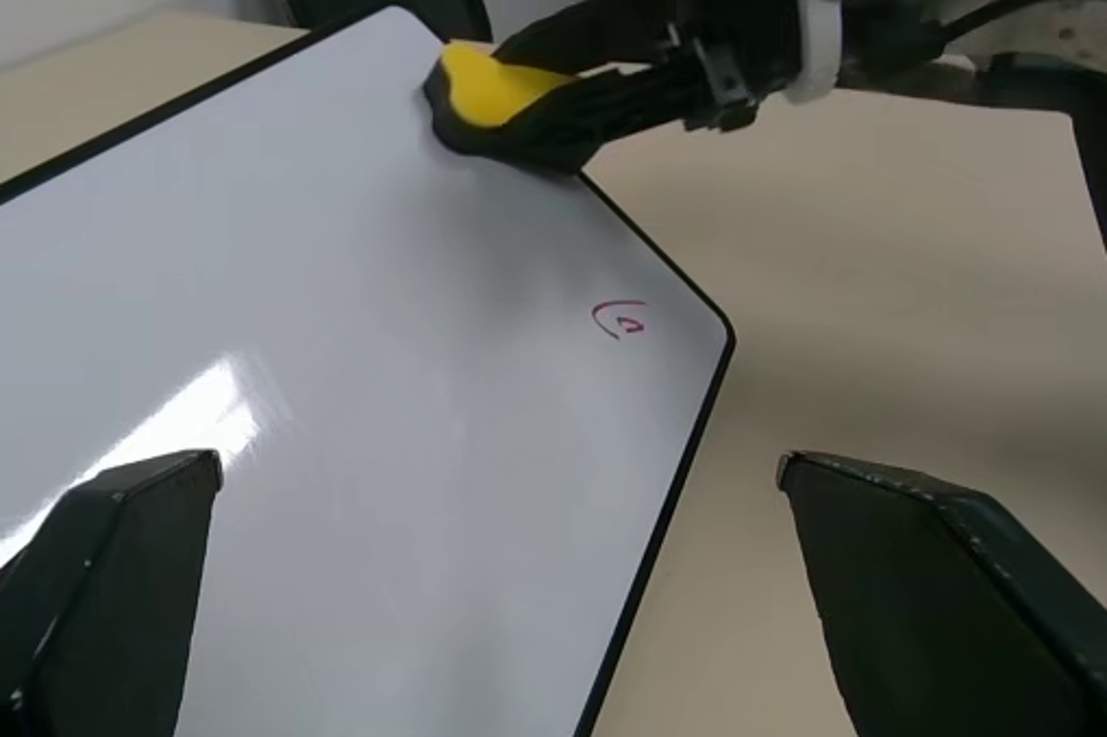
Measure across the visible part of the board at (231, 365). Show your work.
Real size: about 18.8 cm
Opposite edges: (12, 181), (608, 682)
Size in the image = sqrt((608 - 12)^2 + (682 - 181)^2) = 779 px
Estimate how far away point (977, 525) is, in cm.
7.3
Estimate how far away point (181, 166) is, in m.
0.22
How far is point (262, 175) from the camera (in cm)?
24.0
